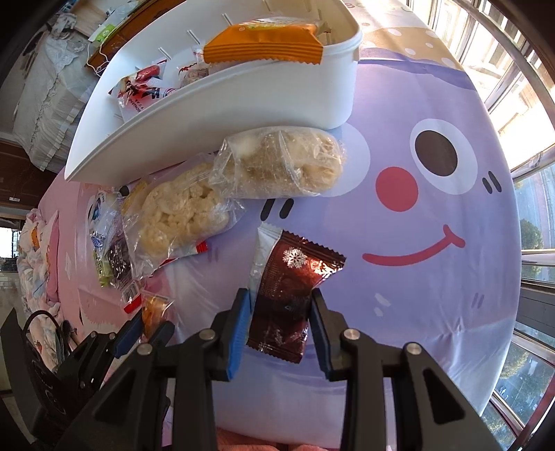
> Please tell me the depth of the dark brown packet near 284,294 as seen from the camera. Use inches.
4.4
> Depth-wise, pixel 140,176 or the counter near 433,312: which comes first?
counter near 433,312
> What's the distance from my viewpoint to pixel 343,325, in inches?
3.4
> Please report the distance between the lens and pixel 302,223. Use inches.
5.8
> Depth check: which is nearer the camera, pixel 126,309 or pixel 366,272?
pixel 366,272
